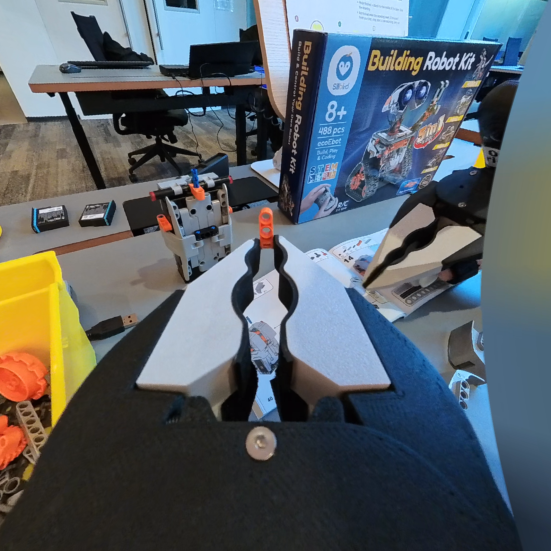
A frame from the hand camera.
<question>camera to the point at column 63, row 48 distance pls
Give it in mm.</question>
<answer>2846 mm</answer>
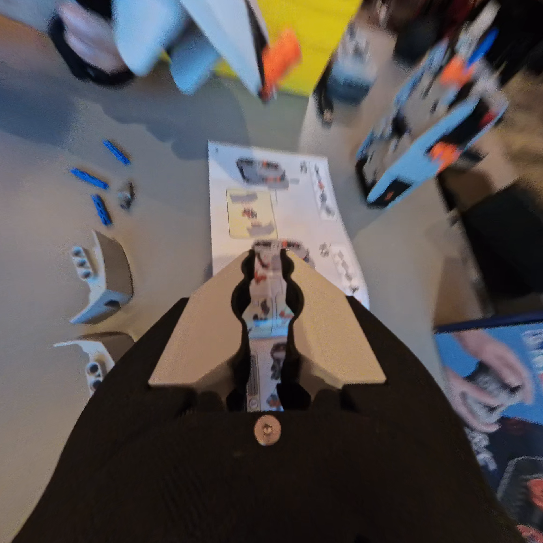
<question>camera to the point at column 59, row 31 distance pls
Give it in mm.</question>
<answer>137 mm</answer>
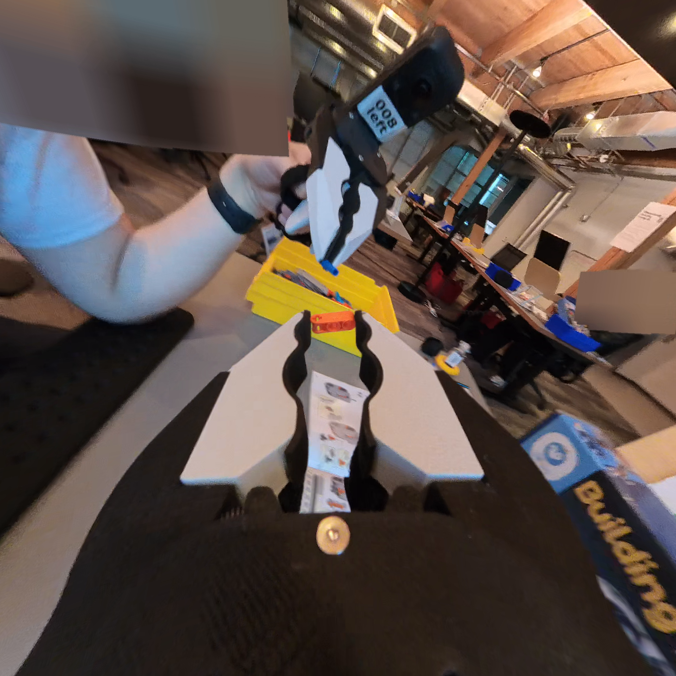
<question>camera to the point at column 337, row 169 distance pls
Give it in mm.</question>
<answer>210 mm</answer>
